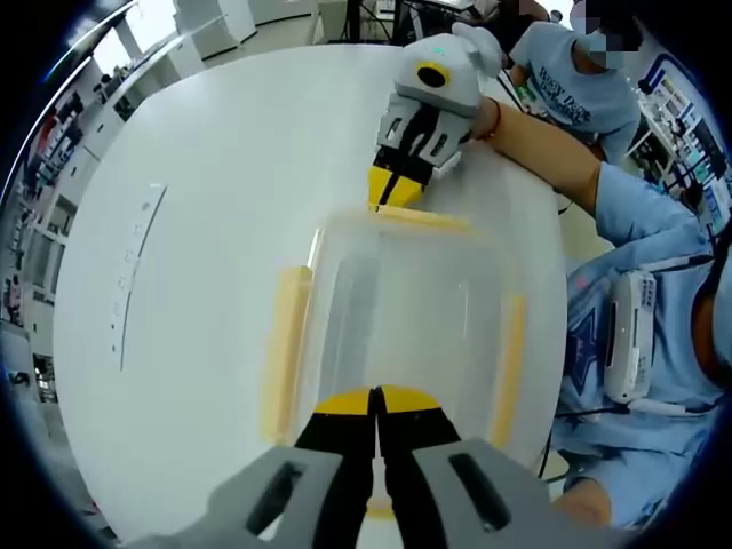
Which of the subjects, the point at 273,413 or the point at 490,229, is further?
the point at 490,229

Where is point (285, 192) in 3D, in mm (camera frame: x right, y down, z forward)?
(-93, -86, 237)

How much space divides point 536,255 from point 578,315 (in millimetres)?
147

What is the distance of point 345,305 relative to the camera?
0.671 feet

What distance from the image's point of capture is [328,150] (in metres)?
0.253

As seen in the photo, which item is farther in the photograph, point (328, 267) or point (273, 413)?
point (328, 267)

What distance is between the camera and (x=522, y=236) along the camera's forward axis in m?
0.222

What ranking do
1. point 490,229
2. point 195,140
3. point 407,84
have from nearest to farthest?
1. point 407,84
2. point 490,229
3. point 195,140

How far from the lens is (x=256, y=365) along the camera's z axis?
19.0cm

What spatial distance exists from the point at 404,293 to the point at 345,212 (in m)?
0.096

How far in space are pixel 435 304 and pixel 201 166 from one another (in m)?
0.352

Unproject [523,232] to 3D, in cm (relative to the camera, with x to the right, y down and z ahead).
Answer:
(16.4, -4.3, 22.3)

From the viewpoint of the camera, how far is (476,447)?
0.160 ft

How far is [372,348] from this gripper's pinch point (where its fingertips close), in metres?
0.072

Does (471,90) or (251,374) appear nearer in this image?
(471,90)

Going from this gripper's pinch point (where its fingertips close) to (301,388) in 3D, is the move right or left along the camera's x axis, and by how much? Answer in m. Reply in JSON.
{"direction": "left", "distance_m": 0.058}

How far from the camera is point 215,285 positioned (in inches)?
8.28

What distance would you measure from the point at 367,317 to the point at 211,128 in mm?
392

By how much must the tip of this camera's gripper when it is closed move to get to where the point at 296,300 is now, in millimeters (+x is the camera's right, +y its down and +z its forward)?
(-40, -35, 7)

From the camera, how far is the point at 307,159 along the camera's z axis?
249 millimetres

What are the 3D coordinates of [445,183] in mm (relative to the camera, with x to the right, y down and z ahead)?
(78, -95, 239)

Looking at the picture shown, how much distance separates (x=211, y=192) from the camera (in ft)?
0.795

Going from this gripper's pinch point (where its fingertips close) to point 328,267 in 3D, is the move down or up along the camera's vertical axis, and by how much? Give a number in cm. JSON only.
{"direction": "up", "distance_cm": 5.6}

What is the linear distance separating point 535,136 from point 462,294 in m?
0.219

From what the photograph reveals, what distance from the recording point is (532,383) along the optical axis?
7.13 inches

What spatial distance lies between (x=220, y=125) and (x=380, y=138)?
300 millimetres

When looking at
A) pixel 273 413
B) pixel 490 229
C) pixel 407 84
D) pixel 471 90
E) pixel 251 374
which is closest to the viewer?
pixel 273 413
